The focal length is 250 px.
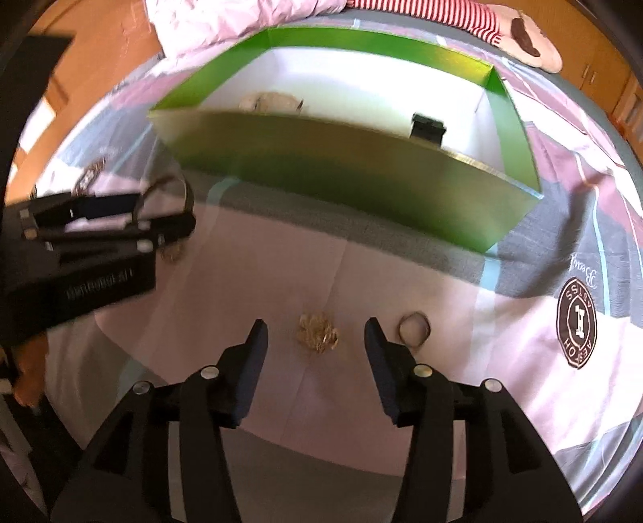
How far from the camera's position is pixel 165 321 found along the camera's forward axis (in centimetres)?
14.6

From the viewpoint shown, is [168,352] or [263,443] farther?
[168,352]

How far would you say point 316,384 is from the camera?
0.420ft

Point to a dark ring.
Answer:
[416, 314]

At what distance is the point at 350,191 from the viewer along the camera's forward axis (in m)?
0.153

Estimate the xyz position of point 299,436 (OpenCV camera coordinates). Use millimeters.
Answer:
(-10, 99, 116)

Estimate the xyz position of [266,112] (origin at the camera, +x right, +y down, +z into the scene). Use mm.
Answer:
(-27, -80, 114)

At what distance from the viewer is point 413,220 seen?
0.502ft

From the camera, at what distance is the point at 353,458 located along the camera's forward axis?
10.9 cm

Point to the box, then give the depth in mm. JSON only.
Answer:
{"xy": [342, 169], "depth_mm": 136}

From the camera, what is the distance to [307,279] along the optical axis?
0.152 m

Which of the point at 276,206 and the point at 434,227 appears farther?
the point at 276,206

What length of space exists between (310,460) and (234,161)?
20.6 cm

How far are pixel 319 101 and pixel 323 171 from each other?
0.466 ft

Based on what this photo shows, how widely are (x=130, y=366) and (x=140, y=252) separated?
0.122 meters

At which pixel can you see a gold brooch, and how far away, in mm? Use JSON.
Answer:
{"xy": [317, 332], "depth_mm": 139}

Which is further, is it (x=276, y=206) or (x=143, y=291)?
(x=276, y=206)

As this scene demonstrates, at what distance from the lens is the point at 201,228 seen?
172 mm

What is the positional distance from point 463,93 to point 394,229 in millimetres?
212

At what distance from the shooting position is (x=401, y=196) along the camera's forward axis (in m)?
0.137
